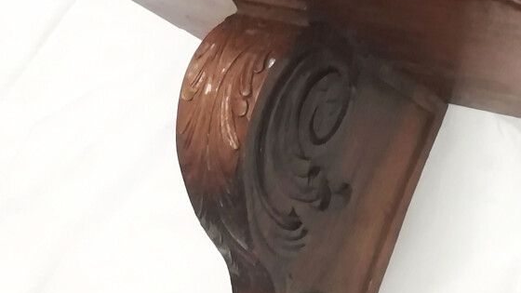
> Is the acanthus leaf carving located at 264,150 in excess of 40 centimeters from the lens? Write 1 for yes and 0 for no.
1
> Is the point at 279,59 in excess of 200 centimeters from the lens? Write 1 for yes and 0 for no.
0
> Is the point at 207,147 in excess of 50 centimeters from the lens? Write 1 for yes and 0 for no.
1
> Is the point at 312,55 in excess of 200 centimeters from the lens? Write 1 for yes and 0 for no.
0
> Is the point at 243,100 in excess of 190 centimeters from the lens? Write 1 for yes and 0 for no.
0
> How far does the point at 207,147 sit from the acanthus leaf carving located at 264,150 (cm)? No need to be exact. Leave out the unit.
4
